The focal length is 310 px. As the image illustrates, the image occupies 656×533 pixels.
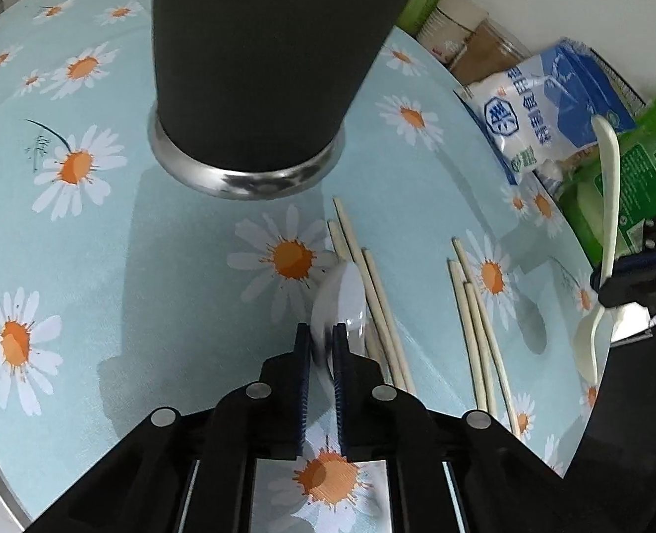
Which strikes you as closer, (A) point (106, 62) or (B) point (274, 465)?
(B) point (274, 465)

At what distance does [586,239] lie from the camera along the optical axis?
0.803ft

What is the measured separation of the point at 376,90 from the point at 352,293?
0.176 meters

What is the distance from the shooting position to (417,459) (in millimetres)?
56

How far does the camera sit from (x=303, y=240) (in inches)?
5.81

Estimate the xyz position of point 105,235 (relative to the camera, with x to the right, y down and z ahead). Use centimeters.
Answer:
(-10.4, -1.4, 11.5)

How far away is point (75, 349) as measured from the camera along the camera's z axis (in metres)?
0.095

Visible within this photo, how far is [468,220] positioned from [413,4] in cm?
26.3

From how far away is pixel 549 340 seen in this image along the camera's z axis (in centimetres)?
18.6

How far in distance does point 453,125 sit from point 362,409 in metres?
0.243

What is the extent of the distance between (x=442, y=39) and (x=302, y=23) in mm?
270

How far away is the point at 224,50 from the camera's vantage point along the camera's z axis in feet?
0.252

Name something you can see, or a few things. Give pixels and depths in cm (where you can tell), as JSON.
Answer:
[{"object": "daisy-patterned tablecloth", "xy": [73, 247], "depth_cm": 10.8}, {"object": "yellow cartoon-print spoon", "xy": [612, 204]}, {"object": "black utensil holder", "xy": [262, 49], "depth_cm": 7.7}, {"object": "white ceramic spoon", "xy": [338, 292], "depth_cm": 11.7}]

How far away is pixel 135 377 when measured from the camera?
102 mm

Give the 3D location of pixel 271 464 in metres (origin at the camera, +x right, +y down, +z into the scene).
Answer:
(-0.023, 0.084, 0.109)

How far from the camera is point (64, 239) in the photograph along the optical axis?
0.106m

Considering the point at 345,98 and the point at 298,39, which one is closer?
the point at 298,39

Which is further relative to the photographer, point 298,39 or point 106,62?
point 106,62
